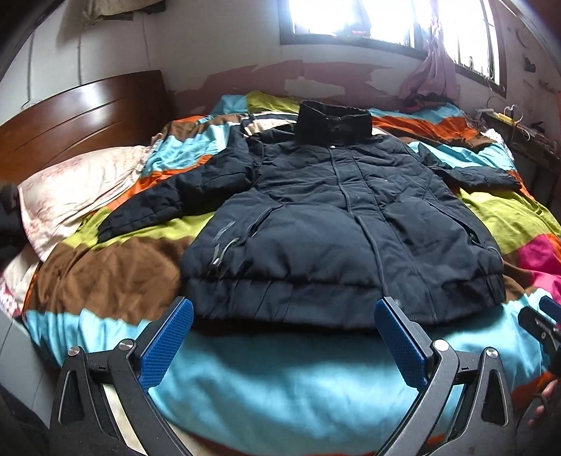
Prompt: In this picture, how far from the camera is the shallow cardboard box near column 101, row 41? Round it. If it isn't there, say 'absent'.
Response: absent

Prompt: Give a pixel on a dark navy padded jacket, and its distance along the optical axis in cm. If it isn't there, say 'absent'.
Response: column 337, row 228, 23 centimeters

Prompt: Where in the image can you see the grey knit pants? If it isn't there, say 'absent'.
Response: absent

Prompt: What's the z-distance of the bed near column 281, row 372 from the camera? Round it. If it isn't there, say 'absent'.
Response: 15 centimeters

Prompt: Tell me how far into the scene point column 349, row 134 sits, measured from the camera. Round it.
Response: 58 centimeters

